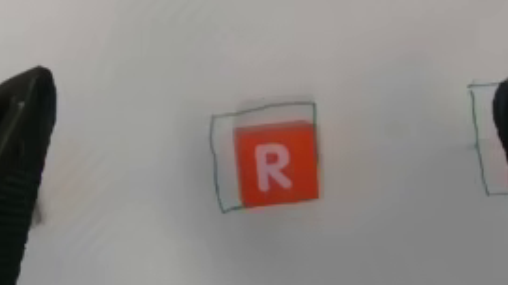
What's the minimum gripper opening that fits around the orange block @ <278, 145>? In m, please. About 0.030 m
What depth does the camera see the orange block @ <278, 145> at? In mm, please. About 229 mm
